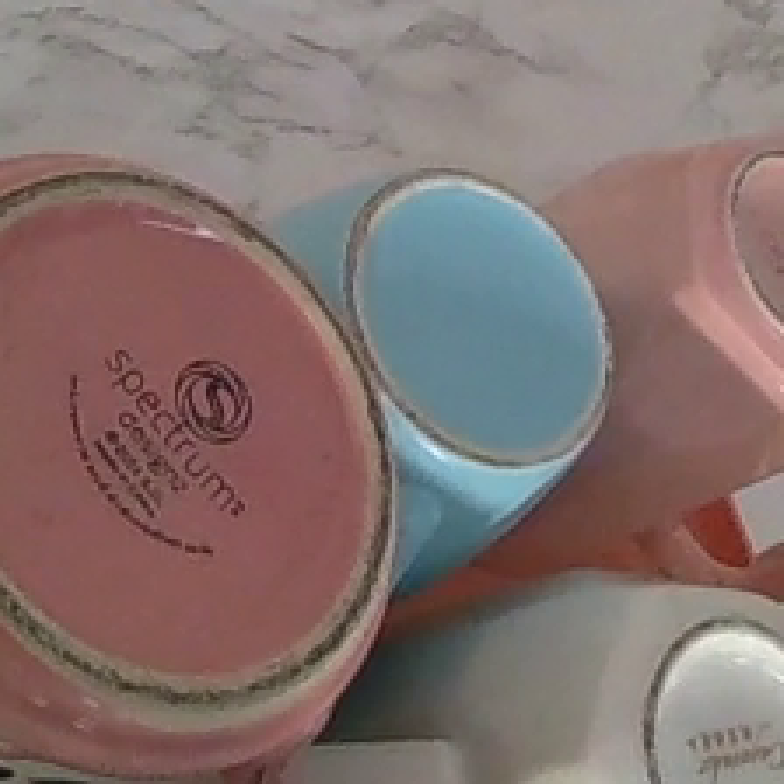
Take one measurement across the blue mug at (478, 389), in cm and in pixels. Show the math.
Actual size ≈ 6.2 cm
Opposite edges: (403, 177), (522, 514)
Size in pixels = sqrt((522 - 403)^2 + (514 - 177)^2) = 357 px
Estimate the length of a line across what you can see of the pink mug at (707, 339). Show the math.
Actual size ≈ 8.5 cm
Opposite edges: (677, 518), (741, 142)
Size in pixels = sqrt((741 - 677)^2 + (518 - 142)^2) = 381 px
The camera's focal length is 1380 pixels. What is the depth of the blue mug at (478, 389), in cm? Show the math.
Depth = focal length * actual size / size in pixels = 1380 * 6.2 / 357 = 24.0 cm
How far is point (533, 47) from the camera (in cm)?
43.7
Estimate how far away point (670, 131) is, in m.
0.457
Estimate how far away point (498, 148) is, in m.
0.411
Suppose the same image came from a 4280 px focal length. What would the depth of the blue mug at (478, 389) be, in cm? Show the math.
Depth = focal length * actual size / size in pixels = 4280 * 6.2 / 357 = 74.3 cm
